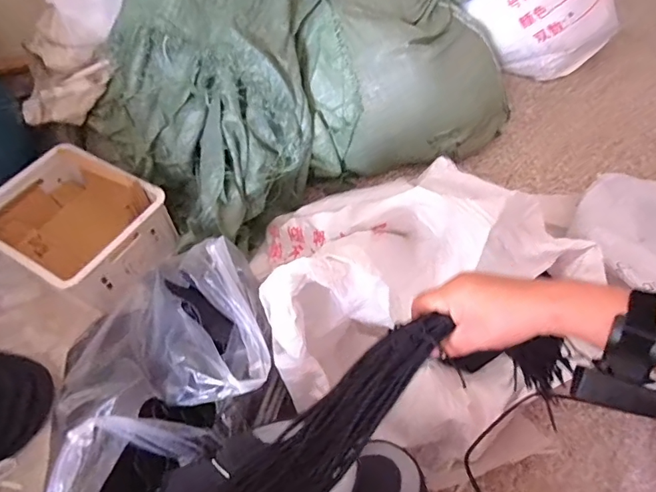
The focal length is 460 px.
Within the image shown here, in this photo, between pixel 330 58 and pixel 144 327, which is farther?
pixel 330 58

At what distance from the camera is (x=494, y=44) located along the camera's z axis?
1.18 meters

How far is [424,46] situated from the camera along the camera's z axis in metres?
0.89

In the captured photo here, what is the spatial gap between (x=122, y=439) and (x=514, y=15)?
1.23 meters

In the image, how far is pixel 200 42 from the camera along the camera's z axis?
840 millimetres

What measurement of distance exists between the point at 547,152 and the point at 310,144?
0.60m

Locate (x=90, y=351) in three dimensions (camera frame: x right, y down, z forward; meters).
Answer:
(-0.326, 0.146, 0.652)

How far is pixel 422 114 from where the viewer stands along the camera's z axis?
975mm

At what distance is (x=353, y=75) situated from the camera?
0.92 meters

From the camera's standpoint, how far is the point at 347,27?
90.9 cm

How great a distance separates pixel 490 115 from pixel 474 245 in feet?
1.75

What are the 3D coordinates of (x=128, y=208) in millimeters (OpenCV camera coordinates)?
(-372, -70, 885)

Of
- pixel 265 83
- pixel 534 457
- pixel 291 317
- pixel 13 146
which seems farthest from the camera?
pixel 13 146

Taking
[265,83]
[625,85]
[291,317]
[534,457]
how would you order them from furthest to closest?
[625,85], [265,83], [534,457], [291,317]

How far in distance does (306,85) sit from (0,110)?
65.9 centimetres

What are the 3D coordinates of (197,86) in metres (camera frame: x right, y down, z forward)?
(-0.238, -0.292, 0.857)

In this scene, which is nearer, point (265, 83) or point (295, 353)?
point (295, 353)

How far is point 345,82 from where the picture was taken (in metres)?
0.92

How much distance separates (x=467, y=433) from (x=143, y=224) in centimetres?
68.6

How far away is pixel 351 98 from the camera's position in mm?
917

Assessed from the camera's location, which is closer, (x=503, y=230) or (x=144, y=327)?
(x=144, y=327)

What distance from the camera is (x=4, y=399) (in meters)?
0.78

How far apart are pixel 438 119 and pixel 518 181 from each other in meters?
0.25
